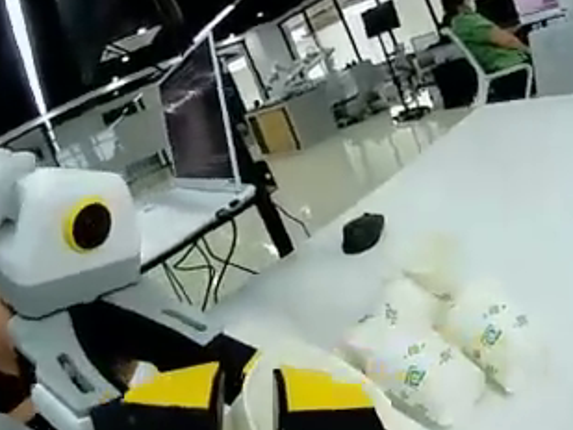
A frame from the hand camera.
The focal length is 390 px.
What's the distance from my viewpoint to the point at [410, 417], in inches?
11.6
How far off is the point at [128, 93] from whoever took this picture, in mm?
4642
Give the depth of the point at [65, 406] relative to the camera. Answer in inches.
4.9
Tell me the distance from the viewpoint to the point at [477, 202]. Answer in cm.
58.6
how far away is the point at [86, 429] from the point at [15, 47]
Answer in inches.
170.4
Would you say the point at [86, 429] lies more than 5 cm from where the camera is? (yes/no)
yes
